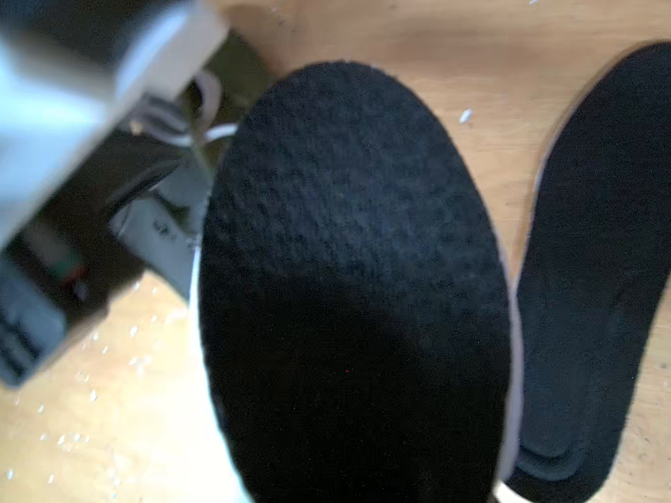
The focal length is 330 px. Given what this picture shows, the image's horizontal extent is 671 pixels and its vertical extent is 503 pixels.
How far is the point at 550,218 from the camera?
0.579ft

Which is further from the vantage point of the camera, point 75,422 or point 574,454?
point 75,422

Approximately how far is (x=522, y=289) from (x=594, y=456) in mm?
88

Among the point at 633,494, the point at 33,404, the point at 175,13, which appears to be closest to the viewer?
the point at 175,13

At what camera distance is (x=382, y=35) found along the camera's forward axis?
222 mm

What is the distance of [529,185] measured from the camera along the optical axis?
186 millimetres

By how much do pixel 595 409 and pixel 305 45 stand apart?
0.924 ft

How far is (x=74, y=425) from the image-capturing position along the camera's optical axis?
30.2 cm

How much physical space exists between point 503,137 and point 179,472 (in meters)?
0.325

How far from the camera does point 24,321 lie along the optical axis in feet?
0.353

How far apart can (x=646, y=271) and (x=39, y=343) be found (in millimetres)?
261

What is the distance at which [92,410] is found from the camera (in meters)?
0.296

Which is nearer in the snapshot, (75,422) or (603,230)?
(603,230)

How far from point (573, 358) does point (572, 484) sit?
62 mm

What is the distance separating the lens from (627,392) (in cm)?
15.9

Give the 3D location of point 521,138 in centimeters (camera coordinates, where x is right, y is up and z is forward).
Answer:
(11.2, 6.3, 18.8)

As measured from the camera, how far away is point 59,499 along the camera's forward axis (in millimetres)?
304

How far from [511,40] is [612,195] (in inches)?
4.11

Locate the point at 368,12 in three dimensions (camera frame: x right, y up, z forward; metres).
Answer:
(0.024, 0.154, 0.226)

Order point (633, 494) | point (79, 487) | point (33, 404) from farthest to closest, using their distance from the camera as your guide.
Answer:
1. point (33, 404)
2. point (79, 487)
3. point (633, 494)

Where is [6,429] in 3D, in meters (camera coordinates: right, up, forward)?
(-0.315, -0.160, 0.333)

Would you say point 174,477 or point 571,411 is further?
point 174,477

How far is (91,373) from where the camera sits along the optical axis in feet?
0.978
